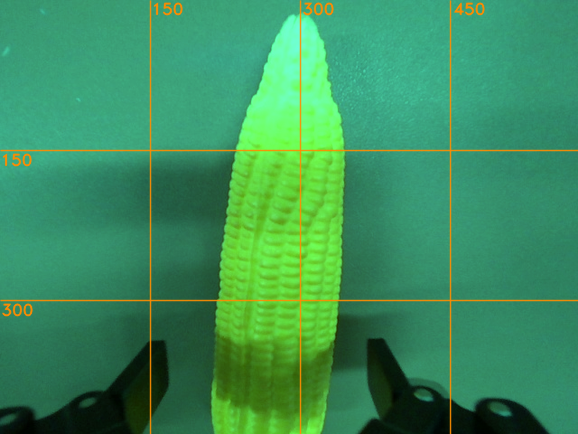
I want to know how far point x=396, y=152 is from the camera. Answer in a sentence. Point x=396, y=152 sits 6.0 in from the camera.
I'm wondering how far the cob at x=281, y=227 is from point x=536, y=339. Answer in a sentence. The distance of point x=536, y=339 from the cob at x=281, y=227 is about 5.7 in.
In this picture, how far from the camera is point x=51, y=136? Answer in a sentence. The camera is separated from point x=51, y=136 by 5.9 in.
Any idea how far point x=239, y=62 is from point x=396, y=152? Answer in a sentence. Measured point to point, point x=239, y=62 and point x=396, y=152 are 3.0 in apart.
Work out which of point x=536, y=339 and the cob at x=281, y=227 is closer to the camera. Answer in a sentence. Between point x=536, y=339 and the cob at x=281, y=227, the one more in the foreground is the cob at x=281, y=227.
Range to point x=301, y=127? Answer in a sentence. Looking through the camera, point x=301, y=127 is about 4.7 in away.
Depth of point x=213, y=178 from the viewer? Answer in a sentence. Point x=213, y=178 appears at a camera distance of 6.1 in.
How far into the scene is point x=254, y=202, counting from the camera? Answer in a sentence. Along the camera's viewing axis, point x=254, y=202 is 4.9 in out.
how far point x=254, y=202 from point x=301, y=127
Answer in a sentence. Point x=254, y=202 and point x=301, y=127 are 1.2 in apart.
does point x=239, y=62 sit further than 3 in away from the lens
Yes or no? yes
